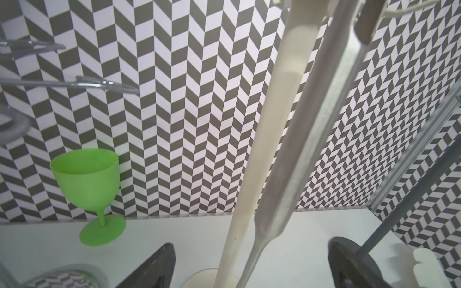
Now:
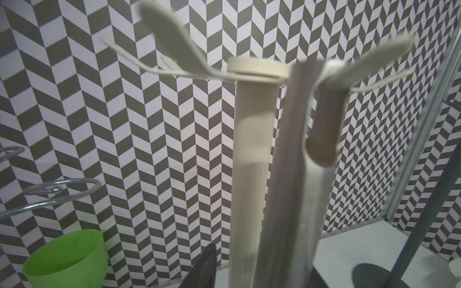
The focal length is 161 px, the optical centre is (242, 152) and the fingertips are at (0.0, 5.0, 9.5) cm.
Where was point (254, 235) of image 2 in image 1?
[273, 150]
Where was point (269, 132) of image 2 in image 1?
[311, 45]
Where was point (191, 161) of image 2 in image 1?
[205, 107]
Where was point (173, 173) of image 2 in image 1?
[188, 115]
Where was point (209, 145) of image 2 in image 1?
[226, 96]
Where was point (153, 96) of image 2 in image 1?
[181, 30]
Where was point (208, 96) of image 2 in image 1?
[233, 44]
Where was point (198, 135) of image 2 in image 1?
[217, 83]
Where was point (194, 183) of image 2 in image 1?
[205, 130]
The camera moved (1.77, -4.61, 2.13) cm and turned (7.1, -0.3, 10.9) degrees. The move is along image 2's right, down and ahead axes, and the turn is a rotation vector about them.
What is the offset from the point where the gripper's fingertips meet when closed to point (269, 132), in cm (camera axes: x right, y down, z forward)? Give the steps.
In image 1: (311, 45)
Lens distortion: small
With the camera's turn undone = (311, 45) rotated by (-7.1, 0.3, -10.9) degrees = (289, 61)
Shift in y = 61 - 132 = -71 px
Pixels from centre = 61 - 152 = -91 px
Depth = (focal length × move down - pixels from centre × move ahead) / shift = (161 × (-4.61) - (-91) × 2.13) / (-71) = (-742.21 - (-193.83)) / (-71) = -548.38 / (-71) = 7.7 cm
Right of the camera = (x - centre x) × depth / focal length = (269 - 242) × 7.7 / 161 = 1.3 cm
Down from the camera = (y - centre y) × depth / focal length = (132 - 152) × 7.7 / 161 = -1.0 cm
From the fingertips = (right, down, depth) - fingertips = (1.3, -1.0, 7.7) - (0.0, 5.0, 9.5) = (1.3, -6.0, -1.8) cm
Between the fingers? no
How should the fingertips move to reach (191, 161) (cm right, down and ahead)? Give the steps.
In image 1: (205, 107)
Lens distortion: small, but non-square pixels can throw off triangulation
Estimated depth ≈ 32.3 cm
Right of the camera ≈ -10.3 cm
Down from the camera ≈ 1.6 cm
From the fingertips = (right, down, depth) - fingertips = (-10.3, 1.6, 32.3) - (0.0, 5.0, 9.5) = (-10.3, -3.4, 22.8) cm
Between the fingers? no
